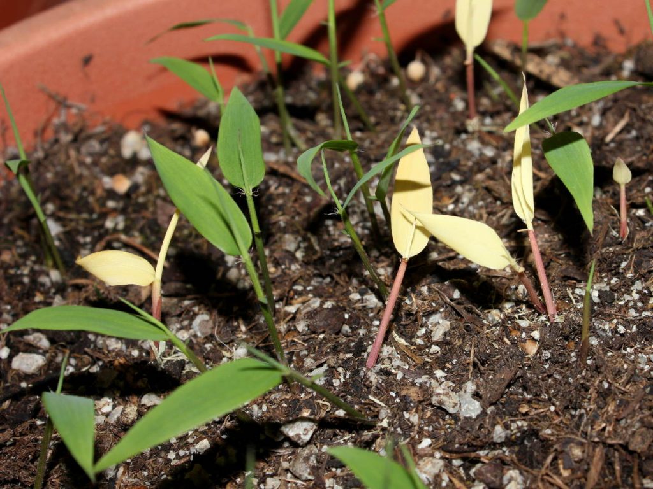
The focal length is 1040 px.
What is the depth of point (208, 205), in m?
0.194
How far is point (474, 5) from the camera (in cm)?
24.3
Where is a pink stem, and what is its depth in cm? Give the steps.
Location: (387, 314)
Edge pixels: (369, 368), (405, 258)
Size in the image = √((405 - 369)² + (368 - 258)²) = 116 px
True size ≈ 2.3 cm
Depth = focal length × true size / size in the image = 1040 × 2.3 / 116 = 20.6 cm
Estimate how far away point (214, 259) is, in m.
0.245
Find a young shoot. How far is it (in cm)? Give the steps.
Location: (527, 199)
Edge pixels: (525, 78), (550, 321)
Size in the image = √((550 - 525)² + (321 - 78)²) = 244 px
True size ≈ 4.8 cm
Depth = focal length × true size / size in the image = 1040 × 4.8 / 244 = 20.5 cm
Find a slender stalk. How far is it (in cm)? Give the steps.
Location: (353, 233)
Edge pixels: (322, 153), (384, 297)
Size in the image = √((384 - 322)² + (297 - 153)²) = 157 px
True size ≈ 3.1 cm
Depth = focal length × true size / size in the image = 1040 × 3.1 / 157 = 20.5 cm
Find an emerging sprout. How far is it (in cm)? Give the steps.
Location: (407, 223)
Edge pixels: (372, 367), (416, 130)
Size in the image = √((416 - 372)² + (367 - 130)²) = 241 px
True size ≈ 4.8 cm
Depth = focal length × true size / size in the image = 1040 × 4.8 / 241 = 20.7 cm
